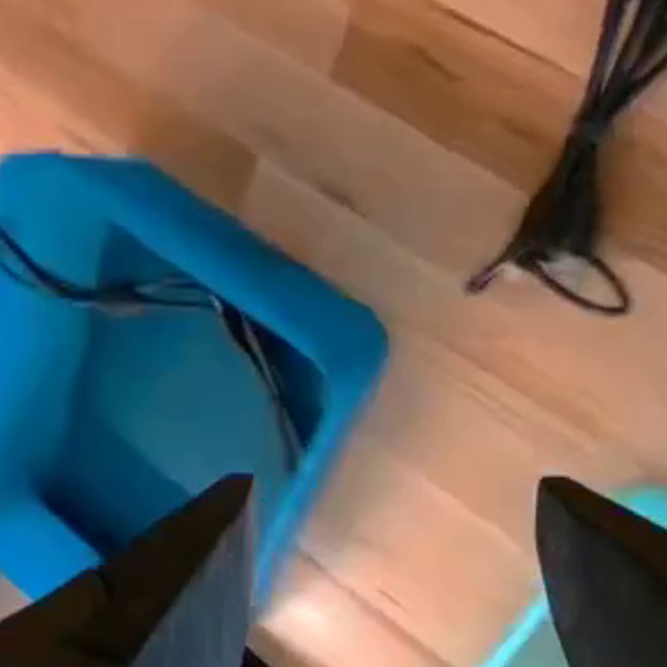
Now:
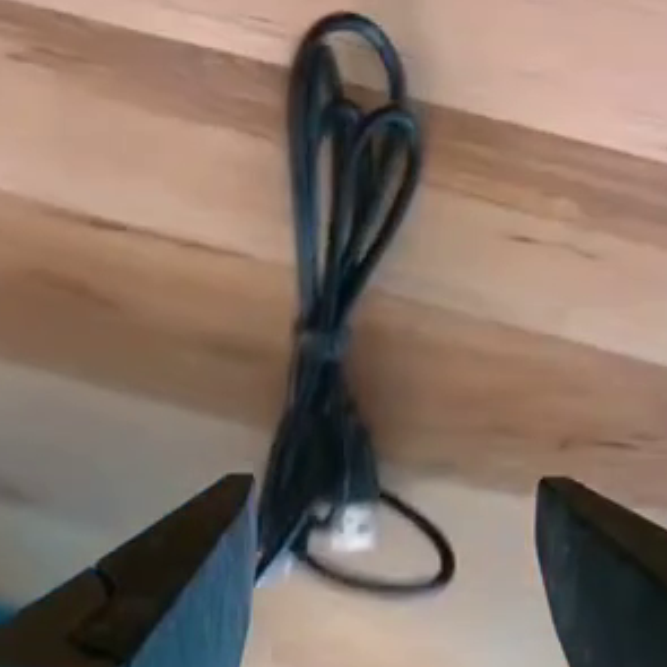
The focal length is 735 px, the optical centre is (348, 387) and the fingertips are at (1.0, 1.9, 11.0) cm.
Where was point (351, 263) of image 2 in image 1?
[630, 78]
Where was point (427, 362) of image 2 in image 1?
[655, 169]
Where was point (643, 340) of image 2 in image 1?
out of view
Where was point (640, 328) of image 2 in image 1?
out of view
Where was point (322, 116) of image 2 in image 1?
out of view
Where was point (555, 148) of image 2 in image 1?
out of view
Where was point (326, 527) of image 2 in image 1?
[547, 266]
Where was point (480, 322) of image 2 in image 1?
out of view
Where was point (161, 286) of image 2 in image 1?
[492, 74]
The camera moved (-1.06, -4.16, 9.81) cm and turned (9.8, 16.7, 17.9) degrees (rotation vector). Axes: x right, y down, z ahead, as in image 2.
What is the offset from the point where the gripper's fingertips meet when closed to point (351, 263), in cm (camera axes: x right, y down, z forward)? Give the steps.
Match in image 1: (630, 78)
Lens distortion: too large to triangulate
Estimated depth ~ 17.1 cm
Right of the camera = (x - centre x) * depth / focal length = (351 - 348) * 17.1 / 735 = 0.1 cm
Down from the camera = (y - centre y) * depth / focal length = (263 - 387) * 17.1 / 735 = -2.9 cm
Offset = (right, down, depth) - fingertips = (0.1, -2.9, 17.1) - (1.0, 1.9, 11.0) = (-0.9, -4.8, 6.1) cm
Between the fingers? no
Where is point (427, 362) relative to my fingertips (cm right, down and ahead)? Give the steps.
Match in image 1: (655, 169)
Lens distortion: small
Without the rotation = (655, 169) rotated by (-9.8, -16.7, -17.9) degrees = (367, 265)
Disparity in y = 265 - 362 = -97 px
Pixels from centre = 265 - 387 = -122 px
Depth = (focal length * move down - pixels from centre * move ahead) / disparity = (735 * (-4.16) - (-122) * 9.81) / (-97) = (-3057.6 - (-1196.82)) / (-97) = -1860.78 / (-97) = 19.2 cm
Right of the camera = (x - centre x) * depth / focal length = (427 - 348) * 19.2 / 735 = 2.1 cm
Down from the camera = (y - centre y) * depth / focal length = (362 - 387) * 19.2 / 735 = -0.7 cm
Offset = (right, down, depth) - fingertips = (2.1, -0.7, 19.2) - (1.0, 1.9, 11.0) = (1.1, -2.6, 8.2) cm
Between the fingers? no
